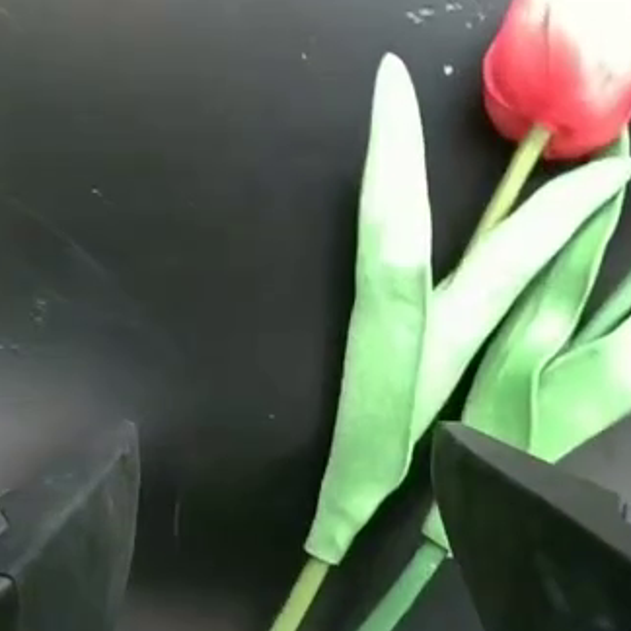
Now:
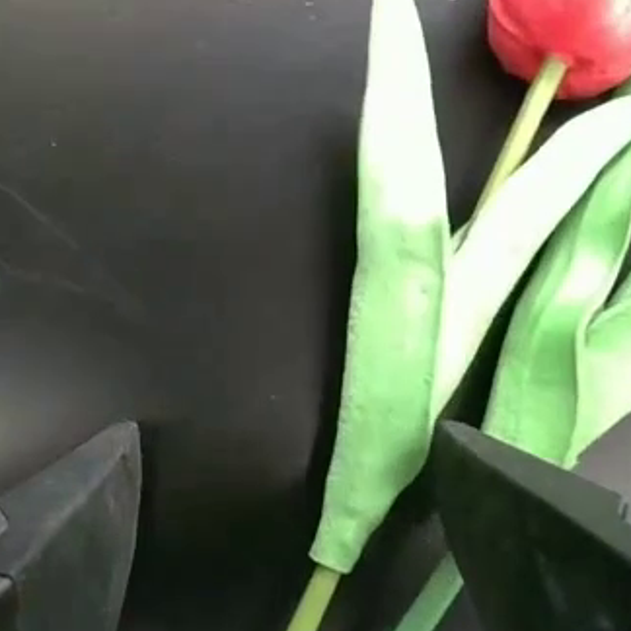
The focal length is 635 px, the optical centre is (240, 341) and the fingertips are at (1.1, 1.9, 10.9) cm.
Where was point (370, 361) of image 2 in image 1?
[362, 385]
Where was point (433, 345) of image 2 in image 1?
[415, 375]
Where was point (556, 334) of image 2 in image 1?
[516, 375]
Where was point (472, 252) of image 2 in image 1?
[449, 293]
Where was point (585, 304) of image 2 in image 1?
[542, 351]
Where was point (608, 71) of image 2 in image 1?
[588, 137]
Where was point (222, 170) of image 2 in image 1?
[239, 213]
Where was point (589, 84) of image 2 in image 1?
[571, 147]
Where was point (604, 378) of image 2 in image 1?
[554, 417]
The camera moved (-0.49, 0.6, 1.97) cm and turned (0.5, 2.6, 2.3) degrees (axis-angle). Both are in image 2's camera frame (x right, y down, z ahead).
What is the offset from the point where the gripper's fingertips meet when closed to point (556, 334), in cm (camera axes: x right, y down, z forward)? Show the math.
Same point in image 1: (516, 375)
Lens distortion: small
Corrected for the turn = (516, 375) rotated by (-0.5, -2.6, -2.3) degrees = (484, 370)
Shift in x = 484 − 556 = -72 px
Pixels from centre = 484 − 240 = 244 px
Depth = (focal length × move right − pixels from centre × move ahead) / shift = (635 × (-0.49) − 244 × 1.97) / (-72) = (-311.15 − 480.68) / (-72) = -791.83 / (-72) = 11.0 cm
Right of the camera = (x − centre x) × depth / focal length = (556 − 240) × 11.0 / 635 = 5.5 cm
Down from the camera = (y − centre y) × depth / focal length = (334 − 341) × 11.0 / 635 = -0.1 cm
From the fingertips = (right, down, depth) − fingertips = (5.5, -0.1, 11.0) − (1.1, 1.9, 10.9) = (4.4, -2.0, 0.1) cm
Between the fingers? no
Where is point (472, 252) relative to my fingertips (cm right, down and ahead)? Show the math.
Same point in image 1: (449, 293)
Lens distortion: small
Corrected for the turn = (449, 293) rotated by (-0.5, -2.6, -2.3) degrees = (415, 292)
Shift in x = 415 − 472 = -57 px
Pixels from centre = 415 − 240 = 175 px
Depth = (focal length × move right − pixels from centre × move ahead) / shift = (635 × (-0.49) − 175 × 1.97) / (-57) = (-311.15 − 344.75) / (-57) = -655.9 / (-57) = 11.5 cm
Right of the camera = (x − centre x) × depth / focal length = (472 − 240) × 11.5 / 635 = 4.2 cm
Down from the camera = (y − centre y) × depth / focal length = (252 − 341) × 11.5 / 635 = -1.6 cm
From the fingertips = (right, down, depth) − fingertips = (4.2, -1.6, 11.5) − (1.1, 1.9, 10.9) = (3.1, -3.5, 0.6) cm
Between the fingers? no
